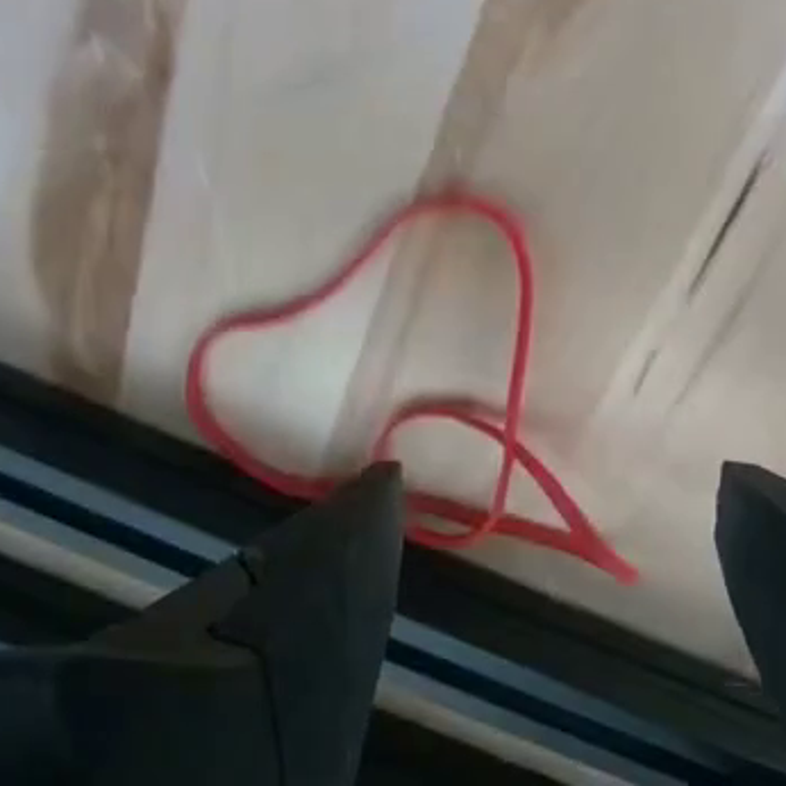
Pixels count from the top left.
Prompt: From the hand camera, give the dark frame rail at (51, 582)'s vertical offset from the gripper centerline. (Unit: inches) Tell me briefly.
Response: A correction of 2 inches down.

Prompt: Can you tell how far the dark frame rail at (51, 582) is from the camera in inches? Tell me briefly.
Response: 7 inches from the camera.

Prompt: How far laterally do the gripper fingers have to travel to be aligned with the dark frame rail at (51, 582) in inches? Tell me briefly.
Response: I'd say 5 inches left.

